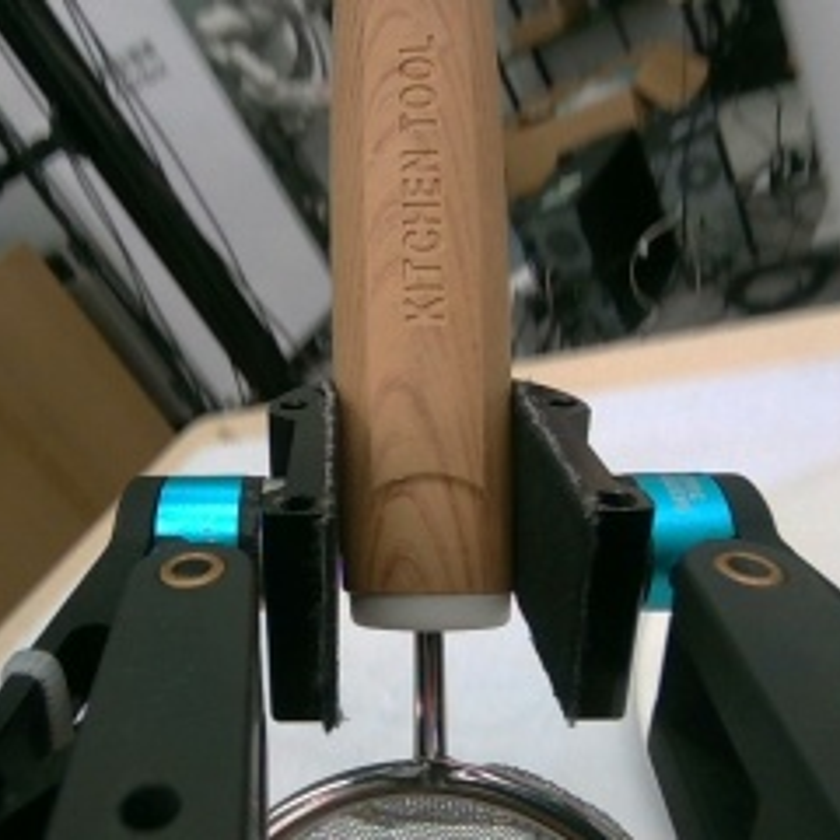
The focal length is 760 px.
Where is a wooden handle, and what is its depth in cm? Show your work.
Pixel: (418, 124)
Opposite edges: (334, 315), (505, 315)
Span in pixels = 505 - 334 = 171 px
Physical span ≈ 2.2 cm
Distance from the camera = focal length · physical span / span in pixels = 760 · 2.2 / 171 = 9.8 cm
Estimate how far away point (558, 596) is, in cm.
8.0
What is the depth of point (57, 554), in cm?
204.0
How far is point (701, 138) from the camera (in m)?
1.577
